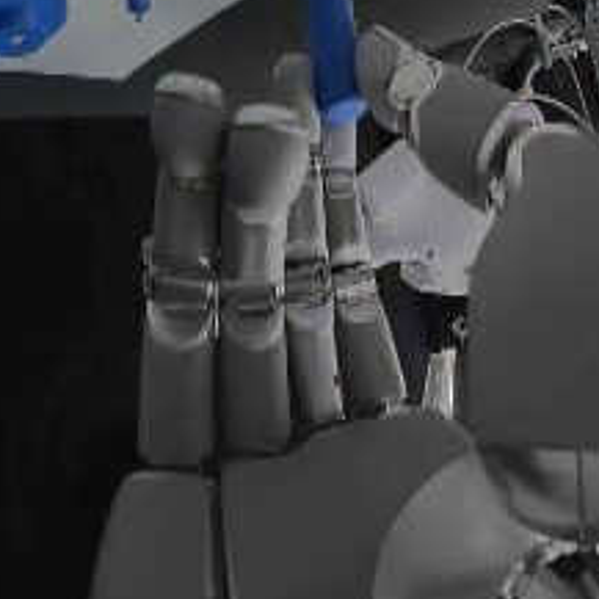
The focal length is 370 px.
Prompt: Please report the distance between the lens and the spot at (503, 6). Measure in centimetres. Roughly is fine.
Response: Roughly 38 centimetres.

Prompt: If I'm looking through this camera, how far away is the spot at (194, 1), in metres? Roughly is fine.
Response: 0.24 metres or so.

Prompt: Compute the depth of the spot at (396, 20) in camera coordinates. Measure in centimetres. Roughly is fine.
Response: Depth: 37 centimetres.

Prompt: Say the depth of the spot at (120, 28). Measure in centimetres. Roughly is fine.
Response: Somewhere near 24 centimetres.

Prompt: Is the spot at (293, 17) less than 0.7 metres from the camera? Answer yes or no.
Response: yes

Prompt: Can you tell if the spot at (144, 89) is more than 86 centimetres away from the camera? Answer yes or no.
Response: no

